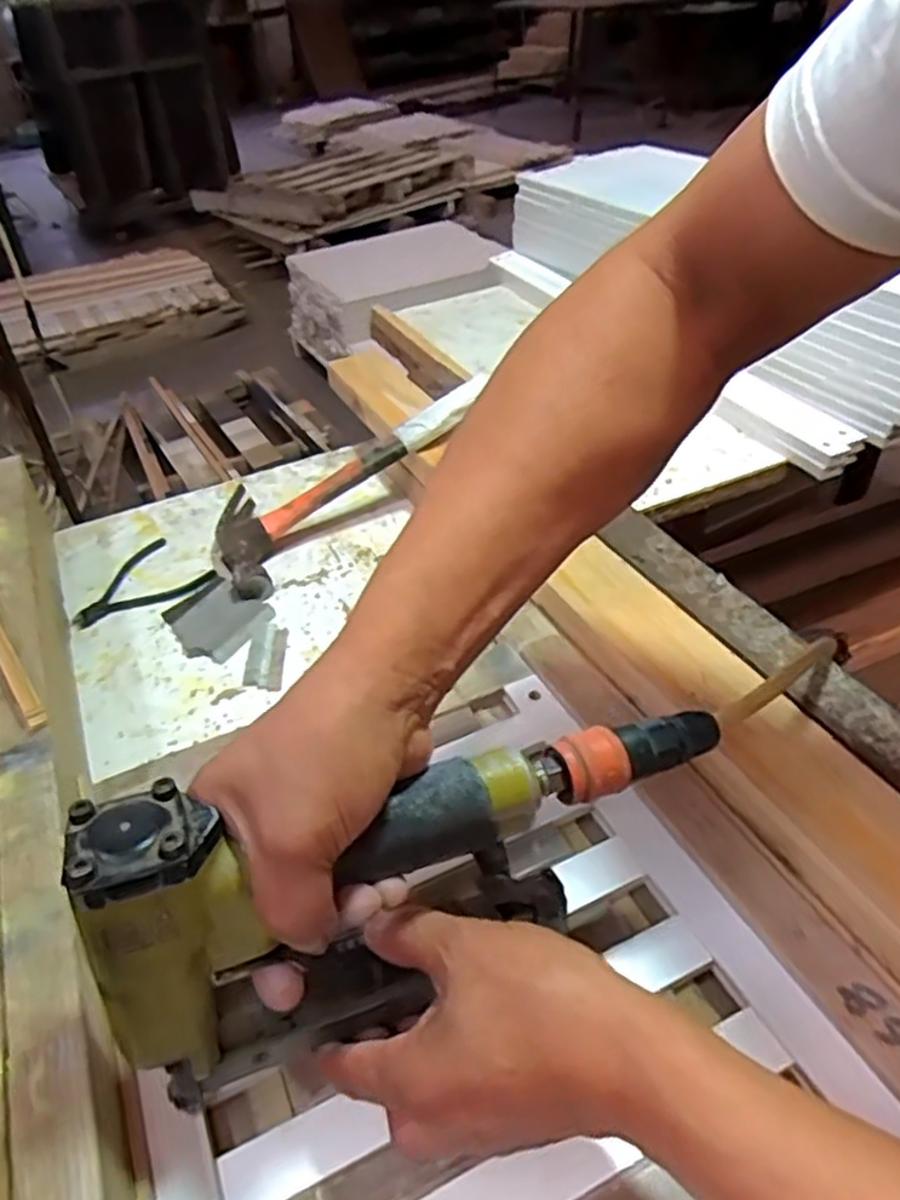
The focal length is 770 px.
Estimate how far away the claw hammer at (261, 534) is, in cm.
68.7
